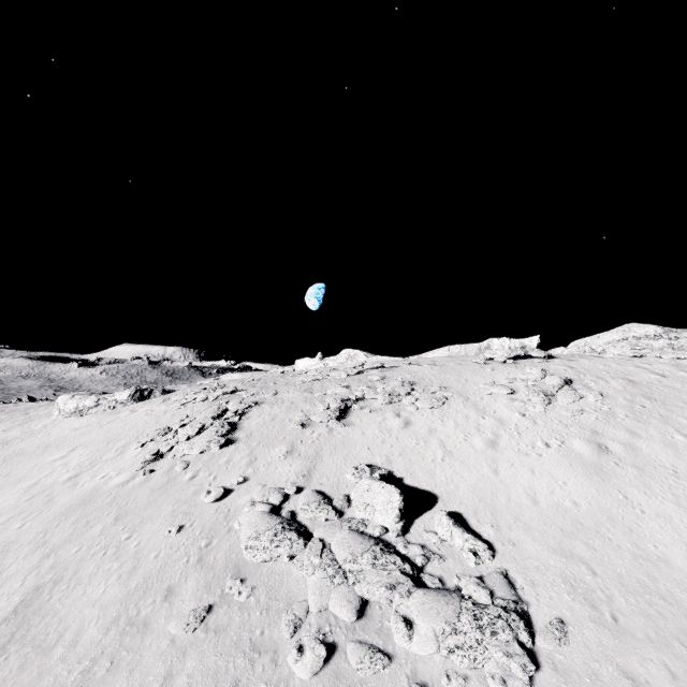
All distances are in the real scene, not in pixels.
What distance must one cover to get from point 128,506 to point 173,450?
4318 mm

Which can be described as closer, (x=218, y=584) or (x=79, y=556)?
(x=218, y=584)

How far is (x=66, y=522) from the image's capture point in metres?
15.2

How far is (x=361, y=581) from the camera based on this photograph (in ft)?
33.3

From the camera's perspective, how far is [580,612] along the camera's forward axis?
9188 mm

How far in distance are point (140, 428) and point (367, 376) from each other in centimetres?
1774

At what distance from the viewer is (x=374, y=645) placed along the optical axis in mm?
8805

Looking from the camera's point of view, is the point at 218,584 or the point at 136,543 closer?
the point at 218,584

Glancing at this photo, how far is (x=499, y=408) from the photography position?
65.7ft

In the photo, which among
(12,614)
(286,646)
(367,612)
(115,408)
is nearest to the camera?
(286,646)

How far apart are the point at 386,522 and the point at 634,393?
17009 mm

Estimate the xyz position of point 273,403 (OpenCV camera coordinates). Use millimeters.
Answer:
(-5156, 4368, 25188)

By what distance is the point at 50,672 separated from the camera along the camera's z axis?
8.93 m

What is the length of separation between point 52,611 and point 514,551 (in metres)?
14.8

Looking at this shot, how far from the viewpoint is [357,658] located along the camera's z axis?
8.49 meters

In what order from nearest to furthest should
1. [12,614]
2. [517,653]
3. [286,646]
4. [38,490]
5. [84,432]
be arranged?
[517,653], [286,646], [12,614], [38,490], [84,432]

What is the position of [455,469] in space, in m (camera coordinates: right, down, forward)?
(5.04, 5.67, 15.45)

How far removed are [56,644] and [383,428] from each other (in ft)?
48.1

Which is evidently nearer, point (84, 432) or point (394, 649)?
point (394, 649)

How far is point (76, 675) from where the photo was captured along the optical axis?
8781 mm

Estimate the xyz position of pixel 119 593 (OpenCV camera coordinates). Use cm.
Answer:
(-722, 805, 1109)

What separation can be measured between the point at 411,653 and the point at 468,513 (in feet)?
18.2

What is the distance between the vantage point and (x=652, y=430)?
53.2ft
